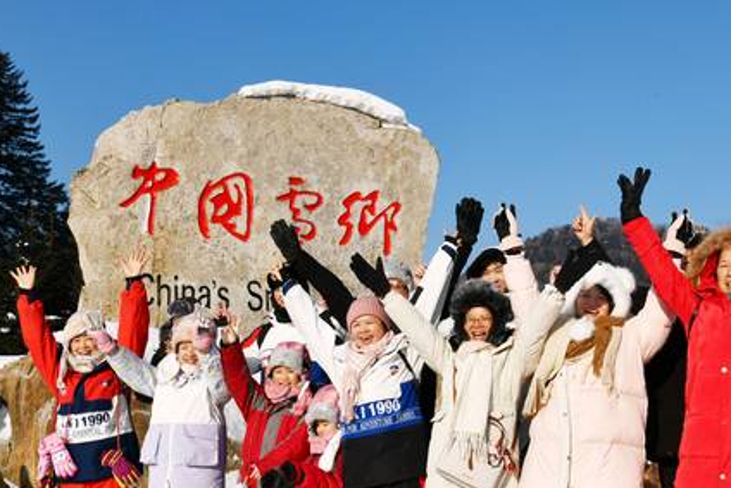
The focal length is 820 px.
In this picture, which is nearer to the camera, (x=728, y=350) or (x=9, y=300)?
(x=728, y=350)

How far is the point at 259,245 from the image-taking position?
7.22m

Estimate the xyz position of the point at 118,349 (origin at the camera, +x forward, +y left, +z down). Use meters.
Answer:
(3.89, 1.19, 0.51)

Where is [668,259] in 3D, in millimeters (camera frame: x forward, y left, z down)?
(3211, -1186, 62)

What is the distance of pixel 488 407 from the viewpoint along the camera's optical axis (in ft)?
10.5

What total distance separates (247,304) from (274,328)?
2.66 metres

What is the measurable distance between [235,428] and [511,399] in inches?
115

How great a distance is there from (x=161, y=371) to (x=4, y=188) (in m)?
31.2

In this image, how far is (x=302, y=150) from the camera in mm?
7398

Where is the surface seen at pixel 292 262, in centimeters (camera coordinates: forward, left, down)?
(398, 36, 9)

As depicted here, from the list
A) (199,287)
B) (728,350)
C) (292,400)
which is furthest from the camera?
(199,287)

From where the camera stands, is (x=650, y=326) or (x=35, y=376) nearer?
(x=650, y=326)

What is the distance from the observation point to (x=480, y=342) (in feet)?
11.0

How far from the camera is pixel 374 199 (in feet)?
24.0

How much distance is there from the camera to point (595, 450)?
3077 millimetres

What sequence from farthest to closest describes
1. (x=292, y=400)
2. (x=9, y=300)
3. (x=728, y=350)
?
(x=9, y=300) → (x=292, y=400) → (x=728, y=350)

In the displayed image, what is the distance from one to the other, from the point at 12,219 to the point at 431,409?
3119 centimetres

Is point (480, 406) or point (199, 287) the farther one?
point (199, 287)

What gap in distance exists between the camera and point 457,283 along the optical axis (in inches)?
152

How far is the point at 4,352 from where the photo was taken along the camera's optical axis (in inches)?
859

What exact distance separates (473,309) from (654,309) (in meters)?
0.75

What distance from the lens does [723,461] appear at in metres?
2.90

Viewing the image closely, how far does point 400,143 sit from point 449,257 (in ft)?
12.2
